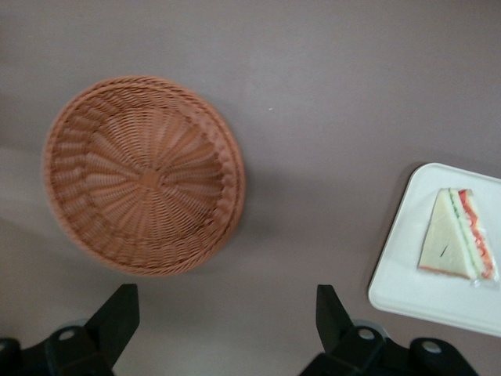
To bring the tool in line with the round reddish-brown basket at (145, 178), nudge it left.
The gripper's remaining advance to be level with the round reddish-brown basket is 32.0 cm.
From the hand camera's perspective, the round reddish-brown basket is offset from the gripper centerline by 2.2 cm up.
